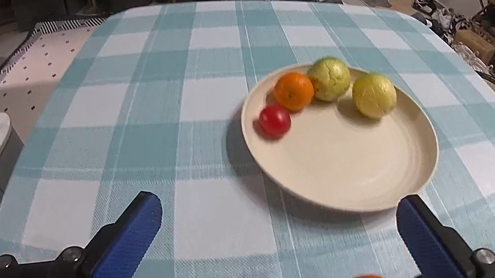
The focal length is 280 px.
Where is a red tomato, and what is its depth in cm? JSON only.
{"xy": [275, 120], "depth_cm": 28.5}
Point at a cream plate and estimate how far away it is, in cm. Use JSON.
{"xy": [341, 159], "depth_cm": 28.1}
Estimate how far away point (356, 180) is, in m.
0.262
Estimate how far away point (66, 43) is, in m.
1.312
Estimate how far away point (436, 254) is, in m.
0.072
